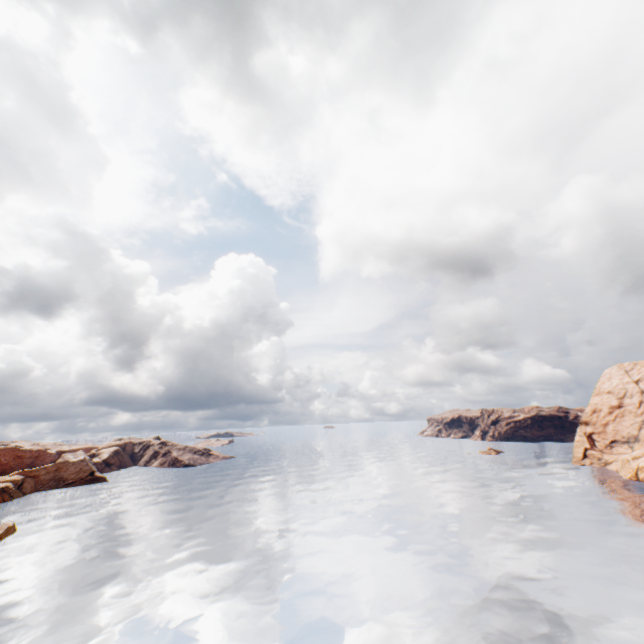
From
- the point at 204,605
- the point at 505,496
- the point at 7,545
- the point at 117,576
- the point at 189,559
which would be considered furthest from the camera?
the point at 505,496

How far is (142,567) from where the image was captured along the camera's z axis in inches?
1554

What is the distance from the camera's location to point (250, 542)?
45344 millimetres

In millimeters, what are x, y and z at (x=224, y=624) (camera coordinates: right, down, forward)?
(-8378, 26088, 27781)

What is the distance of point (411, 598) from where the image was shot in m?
30.3

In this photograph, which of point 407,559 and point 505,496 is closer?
point 407,559

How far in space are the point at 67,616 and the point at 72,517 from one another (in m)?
41.0

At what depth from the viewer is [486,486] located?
7019 centimetres

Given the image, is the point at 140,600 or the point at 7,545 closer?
the point at 140,600

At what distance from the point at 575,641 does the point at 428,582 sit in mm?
12390

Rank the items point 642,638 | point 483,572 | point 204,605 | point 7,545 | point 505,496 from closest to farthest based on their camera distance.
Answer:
point 642,638, point 204,605, point 483,572, point 7,545, point 505,496

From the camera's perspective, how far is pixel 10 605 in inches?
1275

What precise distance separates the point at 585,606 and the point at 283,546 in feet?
107

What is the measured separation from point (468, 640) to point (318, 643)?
11.4 metres

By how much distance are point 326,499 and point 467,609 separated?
41.1 m

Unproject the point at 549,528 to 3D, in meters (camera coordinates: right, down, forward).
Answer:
(32.03, 29.06, 45.25)

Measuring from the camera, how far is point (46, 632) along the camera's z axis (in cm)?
2780

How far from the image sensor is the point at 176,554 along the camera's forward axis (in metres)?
42.5

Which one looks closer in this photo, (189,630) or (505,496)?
(189,630)

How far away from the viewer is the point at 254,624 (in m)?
27.6

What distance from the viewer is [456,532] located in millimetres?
45344

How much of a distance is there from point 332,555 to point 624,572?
101ft

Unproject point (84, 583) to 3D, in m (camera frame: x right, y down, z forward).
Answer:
(-26.74, 29.35, 36.19)
